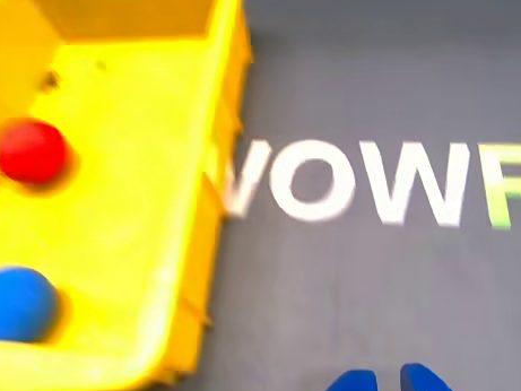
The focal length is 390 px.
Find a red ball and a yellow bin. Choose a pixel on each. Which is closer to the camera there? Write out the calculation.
Red ball: at (32, 151), depth ~ 21.5 cm
Yellow bin: at (112, 41), depth ~ 28.2 cm
Depths: 21.5 < 28.2
Closer to the camera: red ball
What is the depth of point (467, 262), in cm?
19.6
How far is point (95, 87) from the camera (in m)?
0.267
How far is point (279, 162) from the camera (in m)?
0.234
